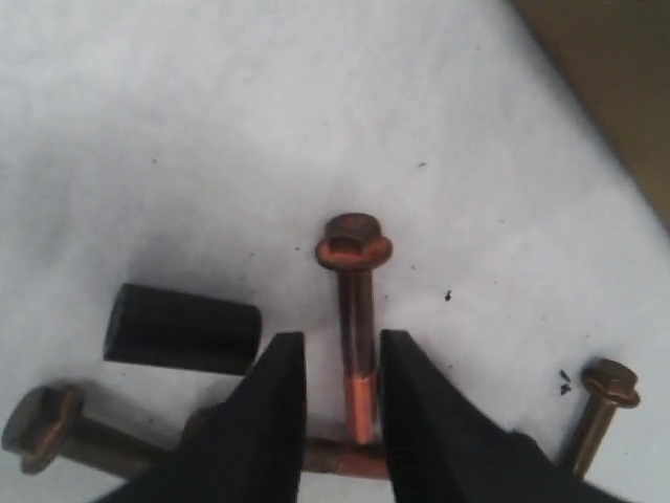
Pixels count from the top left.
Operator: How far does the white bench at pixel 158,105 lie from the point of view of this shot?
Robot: 4.6 inches
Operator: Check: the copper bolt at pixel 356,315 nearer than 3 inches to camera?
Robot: No
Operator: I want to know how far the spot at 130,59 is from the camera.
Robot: 4.4 inches
